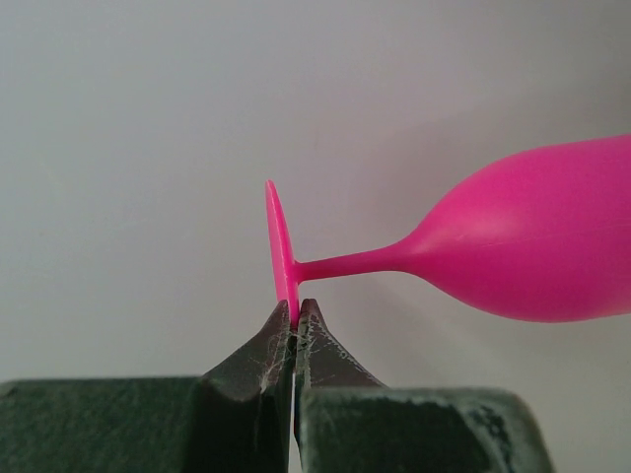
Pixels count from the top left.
### Less than 0.038 m between the lens and the point at (229, 379)? Answer yes or no.
No

### For this image, determine the depth of the point at (238, 275). Use m.
Estimated at 0.233 m.

### What's the depth of the point at (190, 341) in this frame? Use m.
That's 0.234 m.

### camera to the point at (391, 59) distance pls
Use m.
Close to 0.228 m.

### What's the depth to the point at (252, 148)? Use m.
The point at (252, 148) sits about 0.220 m away.

